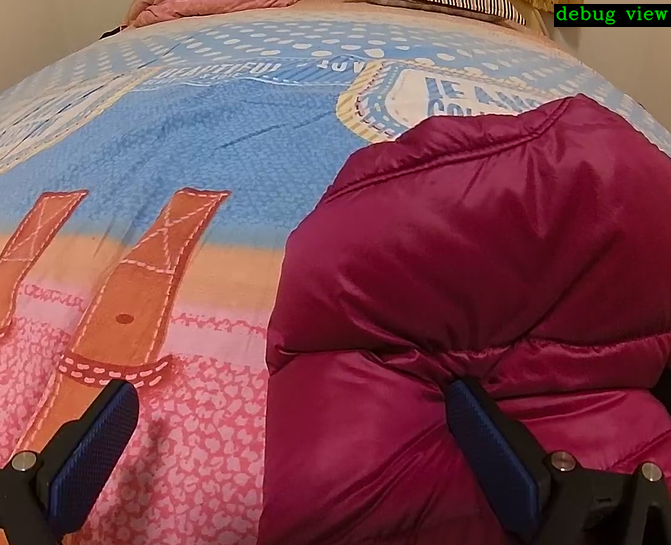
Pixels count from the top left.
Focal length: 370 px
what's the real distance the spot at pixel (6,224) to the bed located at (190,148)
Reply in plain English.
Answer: Straight line: 16.1 cm.
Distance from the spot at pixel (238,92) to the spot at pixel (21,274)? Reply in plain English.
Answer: About 27.4 cm, straight-line.
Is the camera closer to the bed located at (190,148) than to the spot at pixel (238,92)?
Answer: Yes
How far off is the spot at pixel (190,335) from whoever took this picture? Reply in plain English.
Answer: The depth is 14.9 cm.
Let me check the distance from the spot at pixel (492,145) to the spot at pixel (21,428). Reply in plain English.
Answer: Estimated: 20.5 cm.
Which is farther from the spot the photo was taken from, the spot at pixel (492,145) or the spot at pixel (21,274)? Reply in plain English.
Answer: I think the spot at pixel (21,274).
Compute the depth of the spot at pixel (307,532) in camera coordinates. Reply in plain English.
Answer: Around 7.7 cm.
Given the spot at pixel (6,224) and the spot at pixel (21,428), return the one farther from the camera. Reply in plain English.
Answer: the spot at pixel (6,224)
